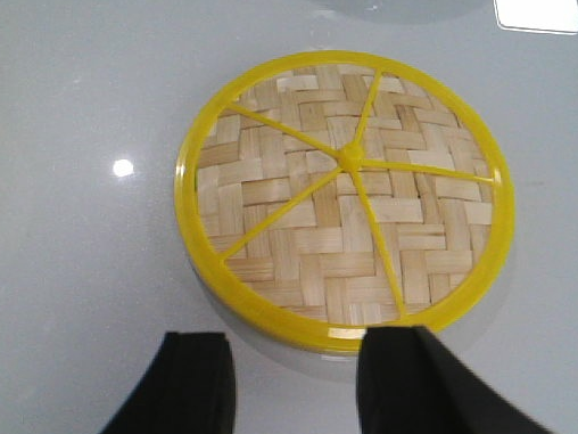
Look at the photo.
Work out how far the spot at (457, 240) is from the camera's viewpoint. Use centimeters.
34.7

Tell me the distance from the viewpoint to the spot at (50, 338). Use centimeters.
33.1

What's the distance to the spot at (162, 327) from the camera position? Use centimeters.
33.8

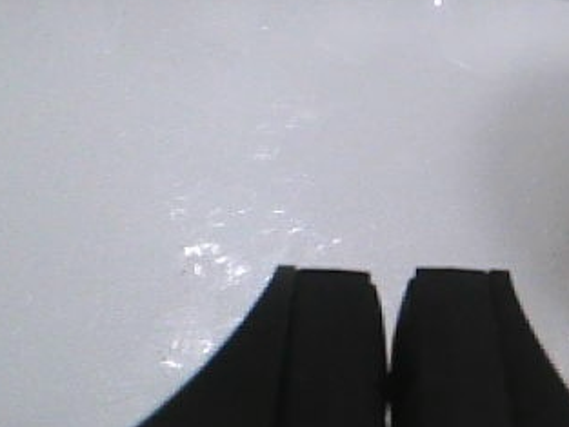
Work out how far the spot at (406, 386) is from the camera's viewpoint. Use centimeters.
9.7

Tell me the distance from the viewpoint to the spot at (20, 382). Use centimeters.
41.1

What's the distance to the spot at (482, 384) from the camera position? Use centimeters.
9.1

